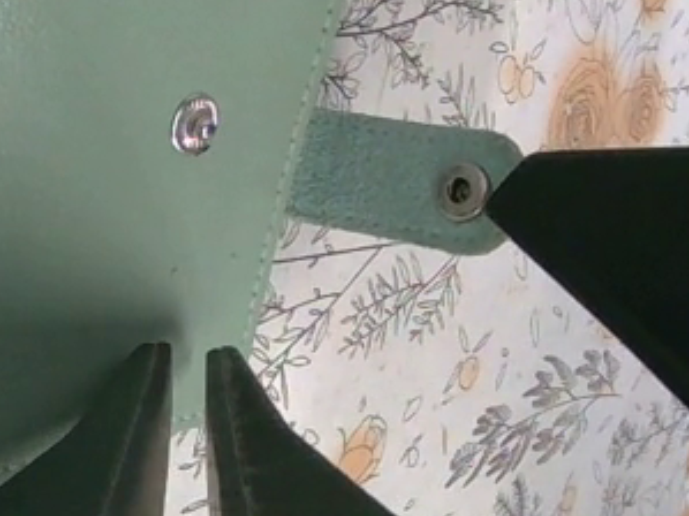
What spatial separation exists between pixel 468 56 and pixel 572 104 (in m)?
0.06

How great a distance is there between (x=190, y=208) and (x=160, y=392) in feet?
0.10

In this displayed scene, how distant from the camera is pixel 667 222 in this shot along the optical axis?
148 mm

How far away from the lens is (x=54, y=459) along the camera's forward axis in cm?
9.5

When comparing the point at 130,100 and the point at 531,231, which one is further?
the point at 531,231

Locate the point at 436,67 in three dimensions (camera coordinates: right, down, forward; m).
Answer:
(0.019, -0.042, 0.222)

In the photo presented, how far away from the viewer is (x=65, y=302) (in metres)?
0.13

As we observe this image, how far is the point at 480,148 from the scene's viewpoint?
164mm

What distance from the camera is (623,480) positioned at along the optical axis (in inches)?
14.97

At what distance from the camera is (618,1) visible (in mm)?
288

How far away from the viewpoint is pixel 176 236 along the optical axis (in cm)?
14.5

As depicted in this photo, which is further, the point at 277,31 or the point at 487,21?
the point at 487,21

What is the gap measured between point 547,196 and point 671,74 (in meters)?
0.20

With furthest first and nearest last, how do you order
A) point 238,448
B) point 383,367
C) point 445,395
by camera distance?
1. point 445,395
2. point 383,367
3. point 238,448

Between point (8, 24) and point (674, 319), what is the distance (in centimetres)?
10.0

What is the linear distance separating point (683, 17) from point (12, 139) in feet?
0.87

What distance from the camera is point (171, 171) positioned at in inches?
5.50

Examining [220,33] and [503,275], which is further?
[503,275]

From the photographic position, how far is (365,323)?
222 mm

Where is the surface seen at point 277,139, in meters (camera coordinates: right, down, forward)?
(-0.011, -0.019, 0.155)

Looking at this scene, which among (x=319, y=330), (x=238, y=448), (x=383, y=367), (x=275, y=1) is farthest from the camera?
(x=383, y=367)

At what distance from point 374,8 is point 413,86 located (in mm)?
23

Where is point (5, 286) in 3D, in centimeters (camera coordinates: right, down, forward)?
(-4.3, 0.4, 12.3)
